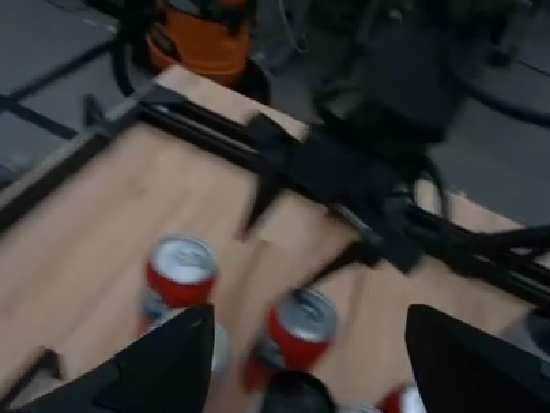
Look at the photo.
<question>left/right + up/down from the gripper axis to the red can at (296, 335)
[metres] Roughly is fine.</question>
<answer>The gripper should go 0.01m to the right and 0.13m down.</answer>
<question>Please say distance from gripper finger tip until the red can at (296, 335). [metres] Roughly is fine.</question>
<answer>Close to 0.25m.</answer>
